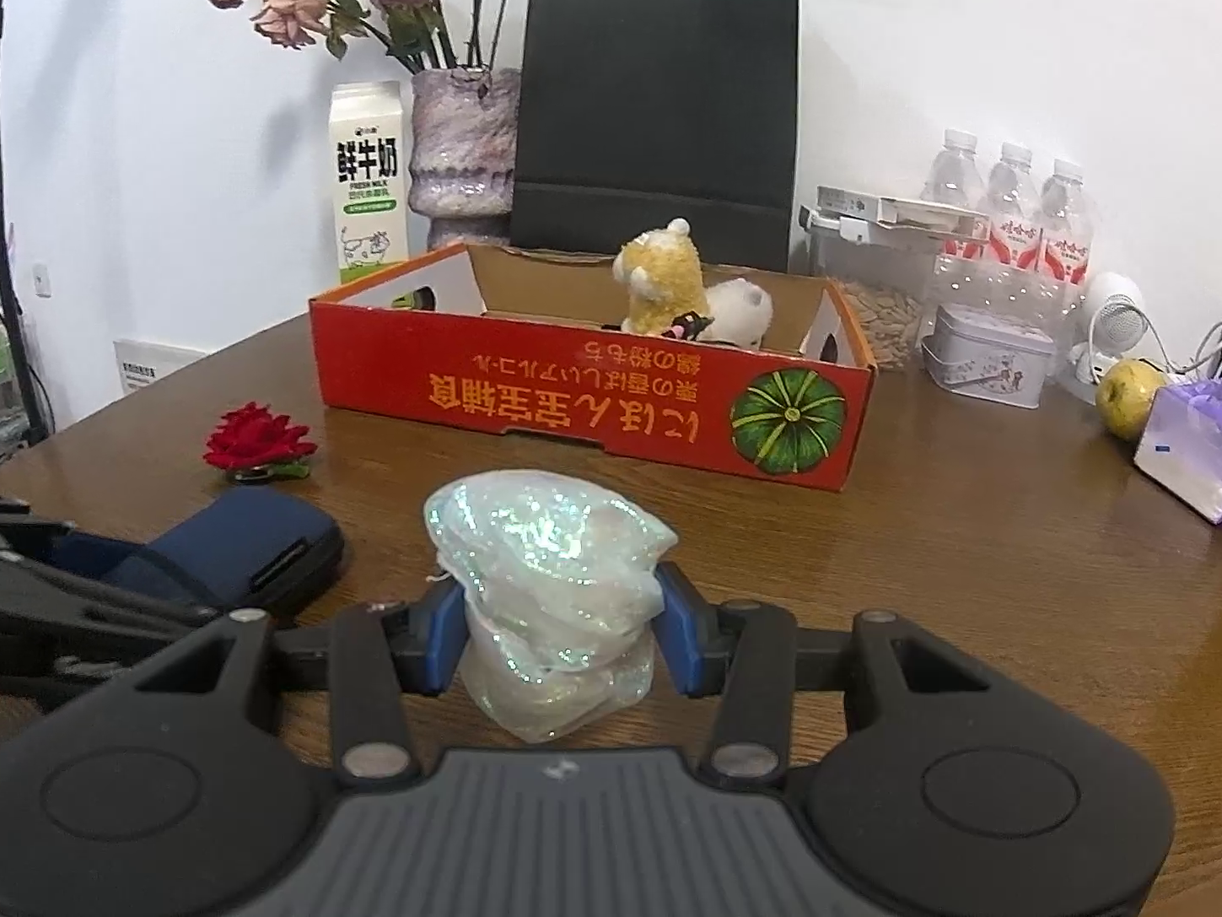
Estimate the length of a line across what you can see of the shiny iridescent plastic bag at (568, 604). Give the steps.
Actual size ≈ 5.5 cm
Edge pixels: (537, 471), (595, 718)
Size in pixels = √((595 - 537)² + (718 - 471)²) = 254 px
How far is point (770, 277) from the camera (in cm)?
48.0
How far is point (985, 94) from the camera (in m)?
0.443
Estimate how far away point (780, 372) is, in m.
0.290
